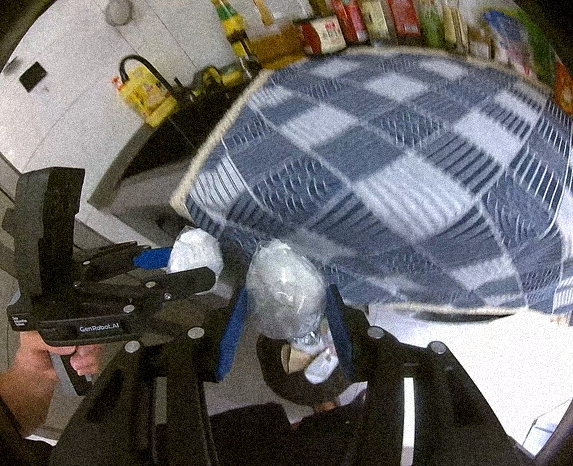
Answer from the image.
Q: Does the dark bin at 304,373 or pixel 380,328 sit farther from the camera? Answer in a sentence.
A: The dark bin at 304,373 sits farther back.
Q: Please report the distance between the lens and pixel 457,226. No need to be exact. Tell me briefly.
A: 134mm.
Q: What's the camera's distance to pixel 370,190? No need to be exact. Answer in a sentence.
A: The camera is 166mm from pixel 370,190.
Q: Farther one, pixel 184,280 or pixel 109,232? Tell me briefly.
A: Probably pixel 109,232.
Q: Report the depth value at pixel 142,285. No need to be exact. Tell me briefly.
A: 118mm from the camera.
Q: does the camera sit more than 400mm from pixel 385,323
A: yes
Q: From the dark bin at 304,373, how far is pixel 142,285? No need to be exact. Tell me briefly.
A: Somewhere around 486mm.
